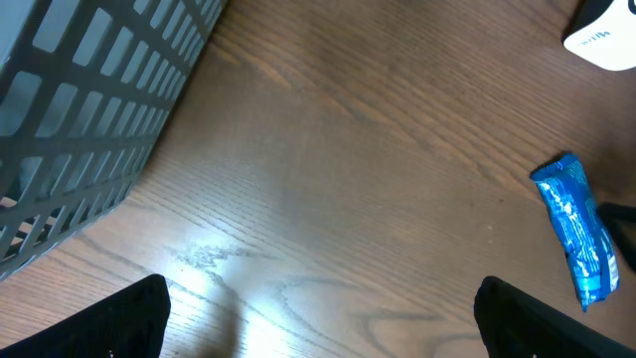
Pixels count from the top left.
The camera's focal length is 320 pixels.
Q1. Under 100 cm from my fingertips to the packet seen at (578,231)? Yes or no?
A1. Yes

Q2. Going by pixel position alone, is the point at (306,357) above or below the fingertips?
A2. Below

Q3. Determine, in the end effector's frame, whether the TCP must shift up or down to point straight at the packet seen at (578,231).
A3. Down

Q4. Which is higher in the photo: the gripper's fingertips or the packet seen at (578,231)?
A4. The packet seen at (578,231)

